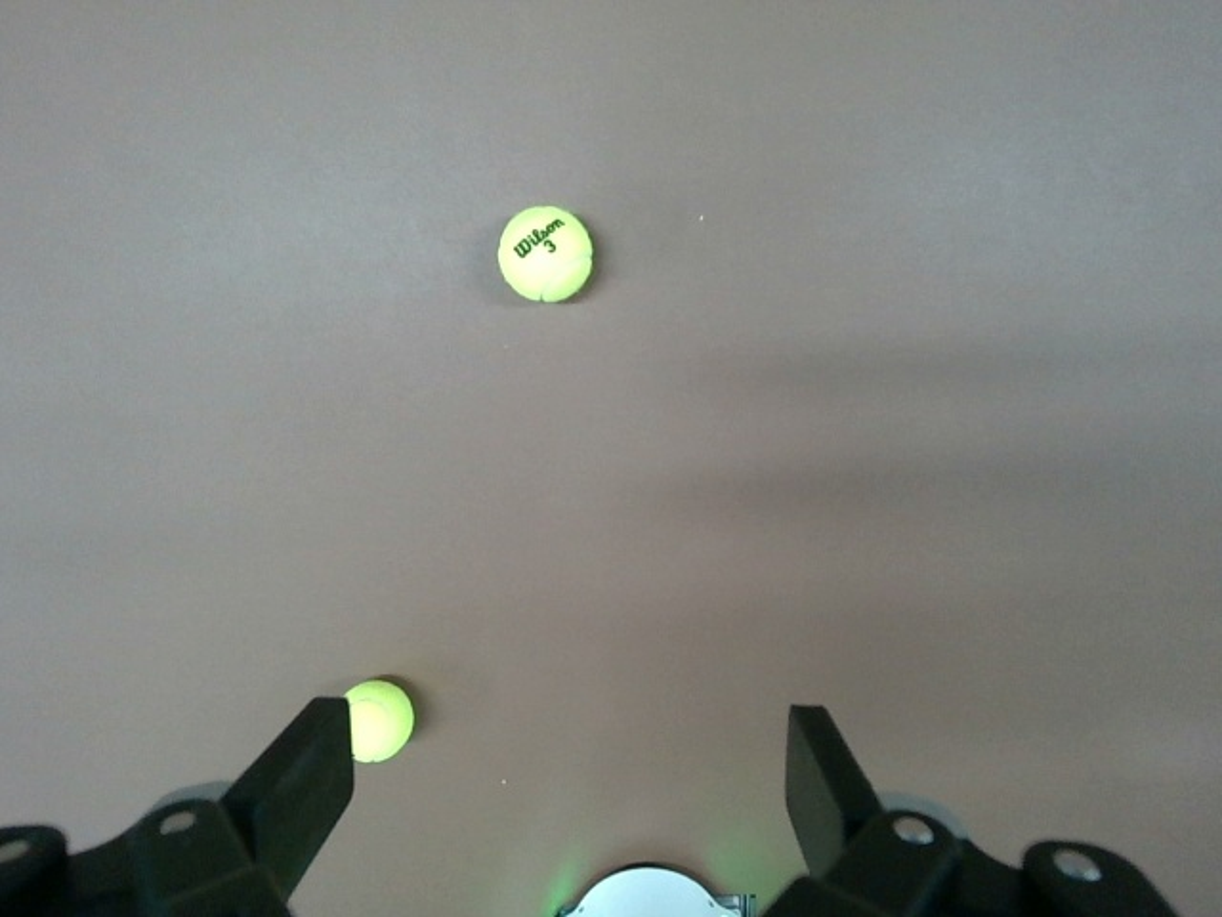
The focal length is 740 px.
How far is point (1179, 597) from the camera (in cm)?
65.2
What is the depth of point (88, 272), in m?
0.581
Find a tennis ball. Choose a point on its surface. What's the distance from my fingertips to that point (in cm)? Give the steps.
Where the fingertips would meet: pixel (570, 746), depth ≈ 16.4 cm
Tennis ball: pixel (545, 253), depth ≈ 52.0 cm
Forward = object depth - fingertip depth = 52.0 - 16.4 = 35.6 cm
Right of the fingertips ≈ -4.0 cm
Down from the fingertips ≈ -21.2 cm
Total distance = √(forward² + right² + down²) = √(35.6² + (-4.0)² + (-21.2)²) = 41.6 cm
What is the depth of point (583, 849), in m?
0.710
